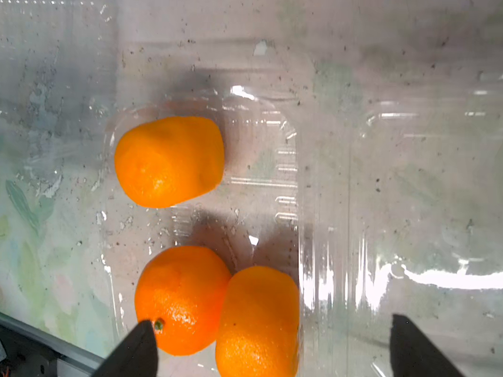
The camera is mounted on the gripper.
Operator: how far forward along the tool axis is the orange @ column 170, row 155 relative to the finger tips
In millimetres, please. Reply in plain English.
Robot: 118 mm along the approach axis.
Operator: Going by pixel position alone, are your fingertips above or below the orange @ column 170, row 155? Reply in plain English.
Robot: The fingertips appear below the orange @ column 170, row 155 in the 2D image.
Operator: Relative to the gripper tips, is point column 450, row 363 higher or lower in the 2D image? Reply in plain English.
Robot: Point column 450, row 363 is lower in the 2D image.
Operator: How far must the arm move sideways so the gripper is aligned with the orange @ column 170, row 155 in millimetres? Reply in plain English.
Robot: 61 mm to the left, approximately.
